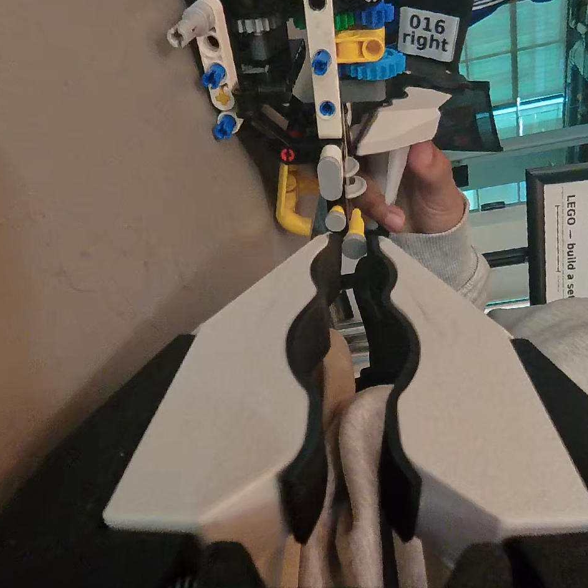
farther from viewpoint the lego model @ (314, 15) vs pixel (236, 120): Pixel (236, 120).
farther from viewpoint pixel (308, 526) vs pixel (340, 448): Pixel (340, 448).
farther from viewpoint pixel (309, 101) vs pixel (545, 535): Pixel (309, 101).
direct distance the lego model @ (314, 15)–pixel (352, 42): 1.5 centimetres.
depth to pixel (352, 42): 15.3 centimetres.
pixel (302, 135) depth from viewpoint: 17.4 centimetres.
